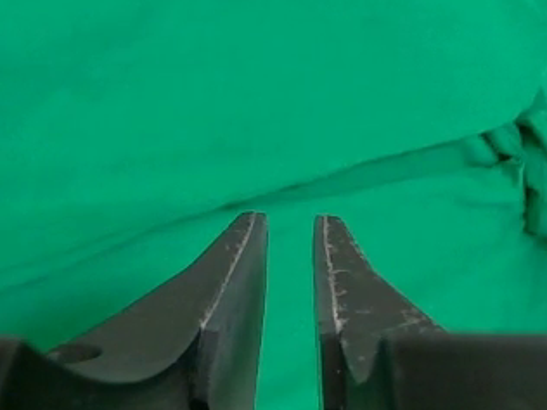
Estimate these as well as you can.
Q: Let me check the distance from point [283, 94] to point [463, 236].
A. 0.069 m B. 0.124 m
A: B
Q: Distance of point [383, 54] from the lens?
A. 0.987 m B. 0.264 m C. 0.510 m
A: B
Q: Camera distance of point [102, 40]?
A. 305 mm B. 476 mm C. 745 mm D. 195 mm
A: D
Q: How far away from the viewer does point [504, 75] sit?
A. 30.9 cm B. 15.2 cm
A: A
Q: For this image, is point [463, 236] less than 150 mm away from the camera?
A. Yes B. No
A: B
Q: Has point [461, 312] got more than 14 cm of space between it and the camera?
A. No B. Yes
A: B
